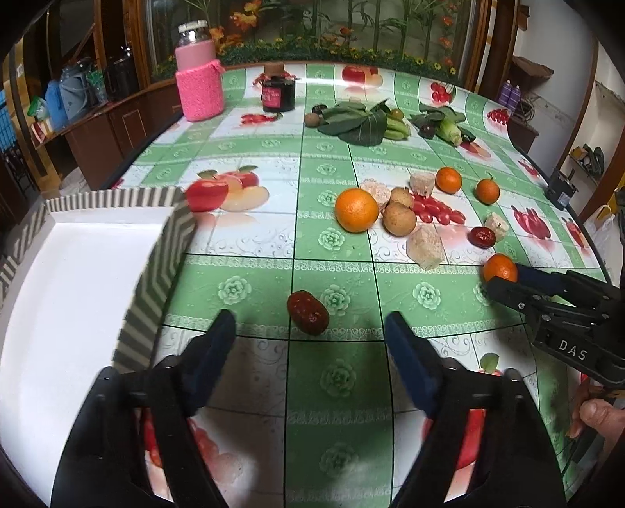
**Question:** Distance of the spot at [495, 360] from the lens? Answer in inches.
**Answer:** 4.8

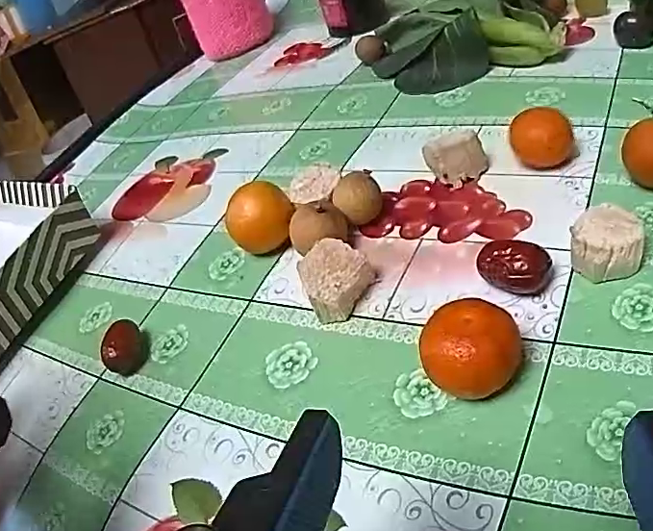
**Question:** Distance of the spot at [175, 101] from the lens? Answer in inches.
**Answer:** 20.5

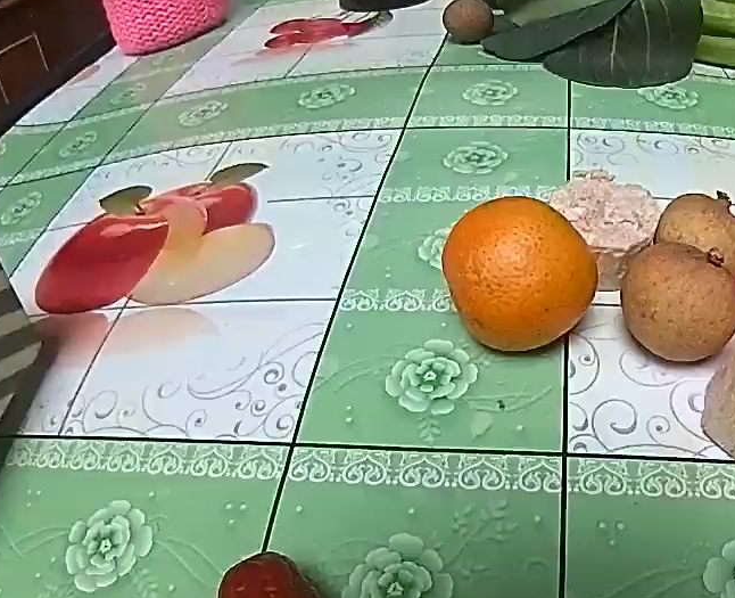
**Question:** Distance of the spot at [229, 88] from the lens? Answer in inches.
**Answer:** 12.7

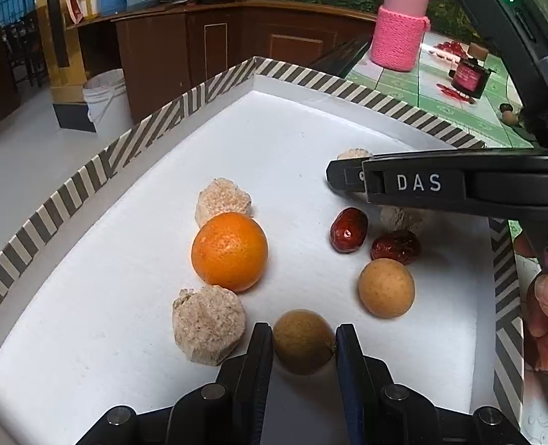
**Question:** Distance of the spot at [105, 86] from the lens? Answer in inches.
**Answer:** 56.4

